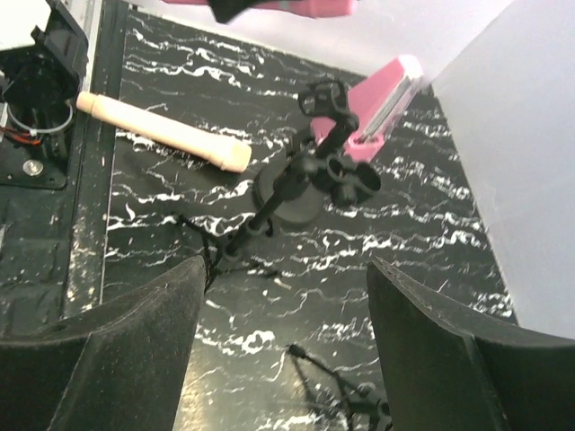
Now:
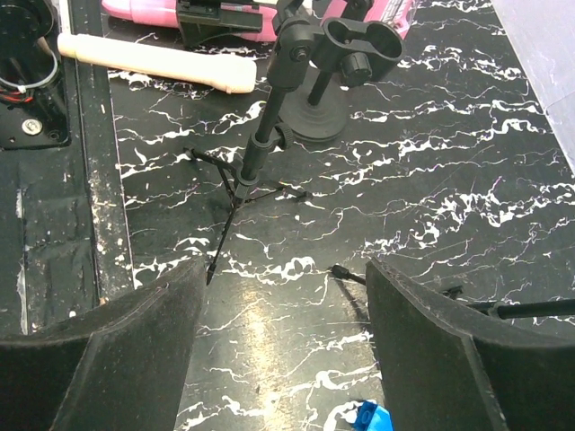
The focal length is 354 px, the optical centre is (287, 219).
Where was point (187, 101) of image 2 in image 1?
[183, 169]
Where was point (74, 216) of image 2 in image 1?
[52, 259]
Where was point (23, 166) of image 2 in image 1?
[14, 203]
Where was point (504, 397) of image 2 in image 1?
on the gripper
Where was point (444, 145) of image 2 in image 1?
[402, 245]
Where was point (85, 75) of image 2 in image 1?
[93, 129]
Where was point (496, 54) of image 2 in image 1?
[451, 174]
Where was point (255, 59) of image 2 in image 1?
[250, 143]
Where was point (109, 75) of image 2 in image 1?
[116, 133]
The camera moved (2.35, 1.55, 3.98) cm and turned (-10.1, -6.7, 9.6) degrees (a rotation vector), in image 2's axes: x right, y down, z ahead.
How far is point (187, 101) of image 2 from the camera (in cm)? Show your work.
Match in image 1: (183, 169)
Lens distortion: small
Without the rotation = (183, 169) rotated by (10.1, 6.7, -9.6) degrees = (212, 121)
Parallax in x = 212 − 187 = 25 px
Pixels from centre = 212 − 287 = -75 px
Depth = (focal length × move right − pixels from centre × move ahead) ÷ parallax = (354 × 2.35 − (-75) × 3.98) ÷ 25 = (831.9 − (-298.5)) ÷ 25 = 1130.4 ÷ 25 = 45.2 cm
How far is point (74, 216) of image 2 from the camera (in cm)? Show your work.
Match in image 1: (52, 259)
Lens distortion: small
Without the rotation = (52, 259) rotated by (10.1, 6.7, -9.6) degrees = (114, 228)
Parallax in x = 114 − 74 = 40 px
Pixels from centre = 114 − 287 = -173 px
Depth = (focal length × move right − pixels from centre × move ahead) ÷ parallax = (354 × 2.35 − (-173) × 3.98) ÷ 40 = (831.9 − (-688.54)) ÷ 40 = 1520.44 ÷ 40 = 38.0 cm
